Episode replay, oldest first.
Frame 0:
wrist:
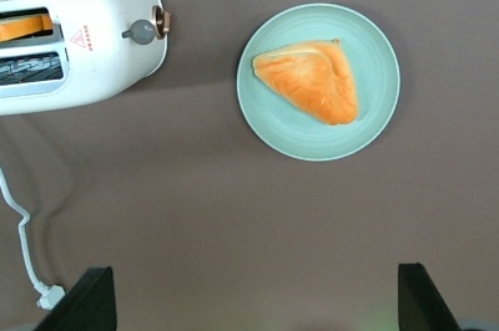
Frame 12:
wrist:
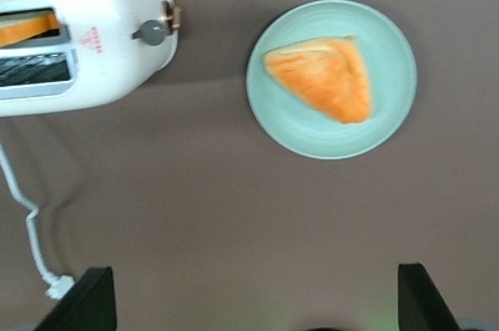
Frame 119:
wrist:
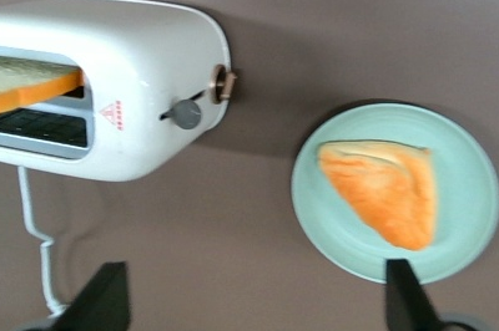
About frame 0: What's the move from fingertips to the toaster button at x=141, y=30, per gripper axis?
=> 13.4 centimeters to the left, 7.6 centimeters up, 31.3 centimeters forward
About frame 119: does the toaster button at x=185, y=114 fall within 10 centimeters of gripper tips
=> no
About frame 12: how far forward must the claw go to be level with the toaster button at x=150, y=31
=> approximately 29.7 centimeters
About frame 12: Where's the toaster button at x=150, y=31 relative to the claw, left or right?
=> left
